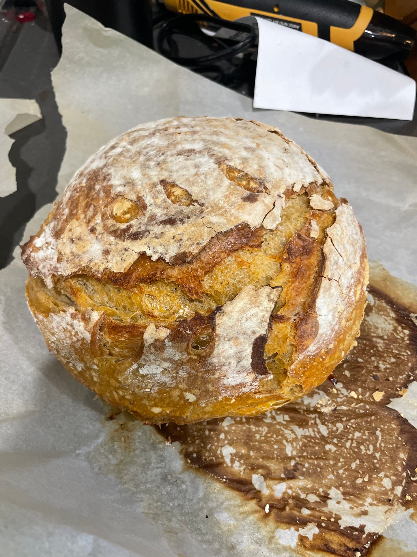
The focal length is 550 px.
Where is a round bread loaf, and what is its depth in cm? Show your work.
Position in the image: (200, 270)
Endpoints: (28, 279), (367, 262)
Span in the image = sqrt((367 - 28)**2 + (279 - 262)**2) = 339 px
True span ~ 21.5 cm
Depth = focal length * true span / span in the image = 550 * 21.5 / 339 = 34.9 cm
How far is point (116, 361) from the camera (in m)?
0.352
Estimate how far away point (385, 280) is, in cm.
45.9
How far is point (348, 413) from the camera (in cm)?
40.1
